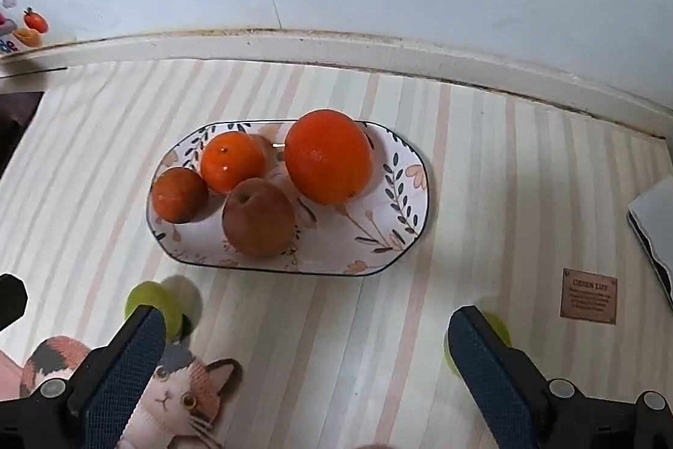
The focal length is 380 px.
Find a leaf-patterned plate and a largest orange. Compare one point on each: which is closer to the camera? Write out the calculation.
Leaf-patterned plate: pixel (356, 238), depth ≈ 33.7 cm
Largest orange: pixel (326, 151), depth ≈ 30.2 cm
Comparison: 30.2 < 33.7
Answer: largest orange
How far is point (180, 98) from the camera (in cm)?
45.8
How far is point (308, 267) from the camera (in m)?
0.318
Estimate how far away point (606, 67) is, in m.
0.305
